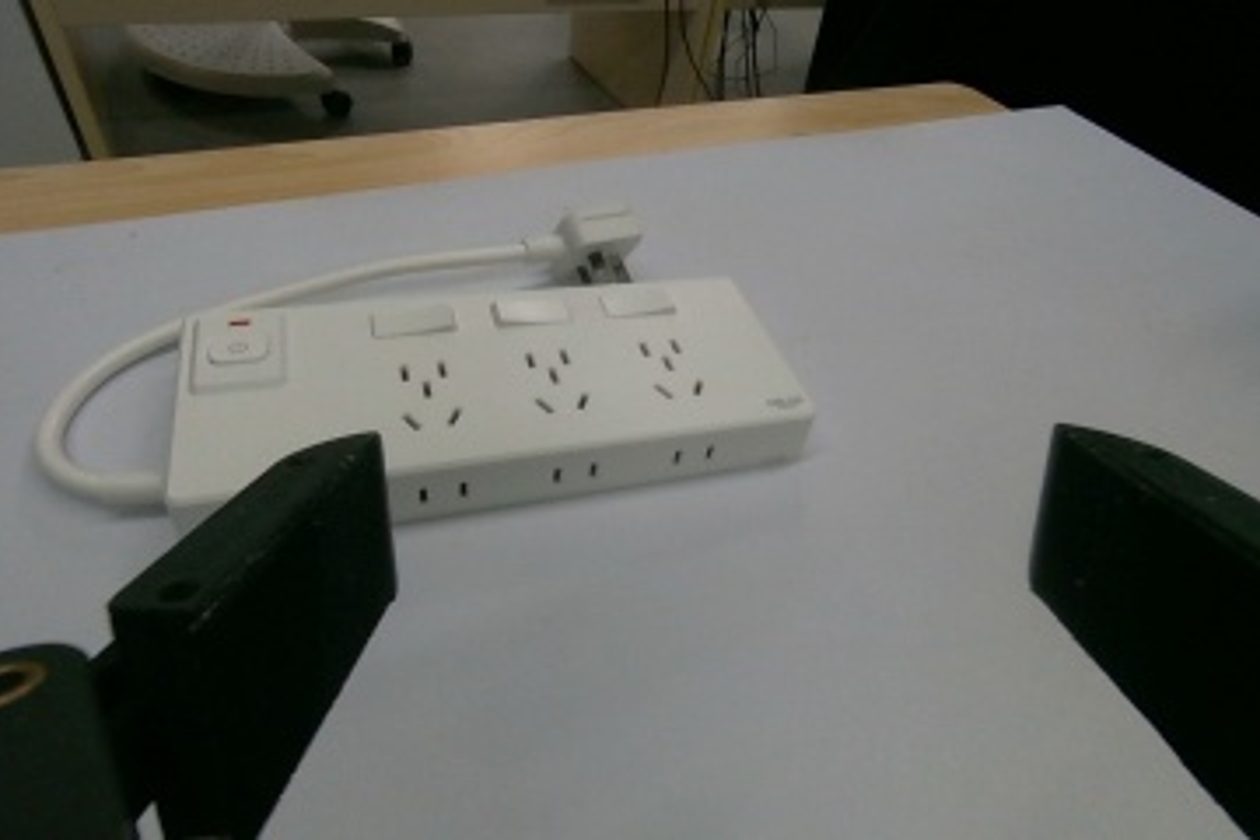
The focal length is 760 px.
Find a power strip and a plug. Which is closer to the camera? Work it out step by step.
Power strip: at (537, 393), depth ≈ 26.5 cm
Plug: at (600, 232), depth ≈ 32.9 cm
Depths: 26.5 < 32.9
Closer to the camera: power strip
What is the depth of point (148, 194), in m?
0.387
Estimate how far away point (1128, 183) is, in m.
0.541
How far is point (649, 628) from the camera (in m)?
0.236
